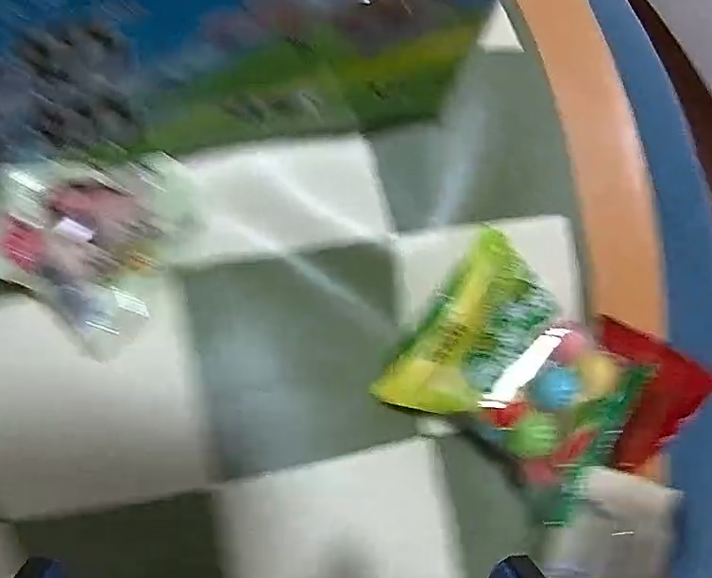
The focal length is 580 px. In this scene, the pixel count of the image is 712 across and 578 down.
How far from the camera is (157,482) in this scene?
16.7 centimetres

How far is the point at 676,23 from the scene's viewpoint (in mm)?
1433

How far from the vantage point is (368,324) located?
0.19 m

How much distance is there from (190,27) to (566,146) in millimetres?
155

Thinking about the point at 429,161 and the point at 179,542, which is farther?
the point at 429,161

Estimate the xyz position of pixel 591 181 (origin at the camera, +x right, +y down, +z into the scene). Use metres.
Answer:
(0.096, -0.046, 0.221)

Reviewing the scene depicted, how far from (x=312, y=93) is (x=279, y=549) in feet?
0.47

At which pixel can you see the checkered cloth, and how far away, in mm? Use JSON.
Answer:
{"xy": [103, 439], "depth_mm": 166}

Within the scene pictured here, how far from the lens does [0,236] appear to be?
156 mm

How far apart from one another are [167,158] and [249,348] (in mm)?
68

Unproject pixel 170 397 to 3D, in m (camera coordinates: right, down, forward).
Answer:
(-0.058, 0.033, 0.172)

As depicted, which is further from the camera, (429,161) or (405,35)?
(429,161)

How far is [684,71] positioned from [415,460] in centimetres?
178.7

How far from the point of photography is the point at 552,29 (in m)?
0.23

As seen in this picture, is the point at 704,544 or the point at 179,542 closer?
the point at 179,542

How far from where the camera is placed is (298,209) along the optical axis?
7.59 inches

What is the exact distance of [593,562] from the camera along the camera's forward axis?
0.19 metres

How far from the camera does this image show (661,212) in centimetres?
23.9
